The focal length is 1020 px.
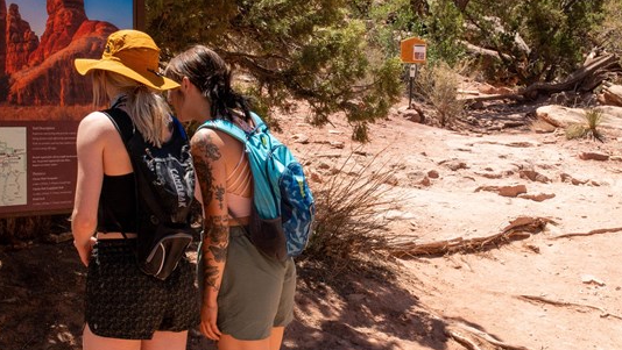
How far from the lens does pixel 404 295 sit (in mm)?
7325

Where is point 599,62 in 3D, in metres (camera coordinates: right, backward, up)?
(5.32, -18.74, 2.08)

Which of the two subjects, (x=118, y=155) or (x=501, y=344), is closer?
(x=118, y=155)

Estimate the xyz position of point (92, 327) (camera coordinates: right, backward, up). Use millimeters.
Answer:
(-719, -3365, -503)

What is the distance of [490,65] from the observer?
19574 millimetres

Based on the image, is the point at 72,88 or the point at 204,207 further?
the point at 72,88

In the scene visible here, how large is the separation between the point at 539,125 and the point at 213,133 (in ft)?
38.3

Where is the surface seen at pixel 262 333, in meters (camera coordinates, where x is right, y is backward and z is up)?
(-0.18, -3.71, -0.58)

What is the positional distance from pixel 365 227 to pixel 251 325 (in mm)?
4217

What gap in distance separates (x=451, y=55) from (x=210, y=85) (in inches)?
583

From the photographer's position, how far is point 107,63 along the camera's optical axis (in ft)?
11.2

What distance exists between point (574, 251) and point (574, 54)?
34.3ft

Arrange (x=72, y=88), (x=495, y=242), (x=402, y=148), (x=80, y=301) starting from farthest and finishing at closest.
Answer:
(x=402, y=148)
(x=495, y=242)
(x=80, y=301)
(x=72, y=88)

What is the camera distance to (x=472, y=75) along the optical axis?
1944 cm

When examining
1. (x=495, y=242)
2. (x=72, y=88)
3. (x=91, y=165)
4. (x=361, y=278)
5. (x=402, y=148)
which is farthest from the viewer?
(x=402, y=148)

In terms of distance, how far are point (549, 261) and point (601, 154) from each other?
12.3ft

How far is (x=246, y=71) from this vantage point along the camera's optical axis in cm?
761

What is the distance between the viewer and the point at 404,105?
15315mm

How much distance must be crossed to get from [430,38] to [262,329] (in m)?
15.9

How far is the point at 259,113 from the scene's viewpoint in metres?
6.90

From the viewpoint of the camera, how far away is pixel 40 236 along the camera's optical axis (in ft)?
22.9

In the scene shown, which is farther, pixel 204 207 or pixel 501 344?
pixel 501 344

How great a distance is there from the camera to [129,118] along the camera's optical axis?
11.1 ft
